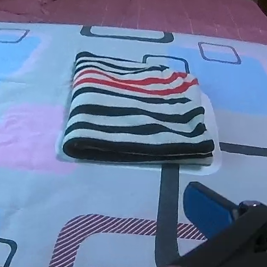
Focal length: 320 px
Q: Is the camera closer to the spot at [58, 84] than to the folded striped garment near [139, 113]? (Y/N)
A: N.
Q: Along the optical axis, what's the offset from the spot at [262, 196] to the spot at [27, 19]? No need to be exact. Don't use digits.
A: One thousand one hundred fifty millimetres.
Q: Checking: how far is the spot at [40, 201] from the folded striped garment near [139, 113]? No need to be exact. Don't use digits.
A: One hundred eighty-seven millimetres.
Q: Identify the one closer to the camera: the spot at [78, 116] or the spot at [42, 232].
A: The spot at [42, 232].
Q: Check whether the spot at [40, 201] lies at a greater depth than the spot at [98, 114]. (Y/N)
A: N.
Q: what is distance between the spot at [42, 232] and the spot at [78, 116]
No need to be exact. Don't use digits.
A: One hundred seventy-seven millimetres.
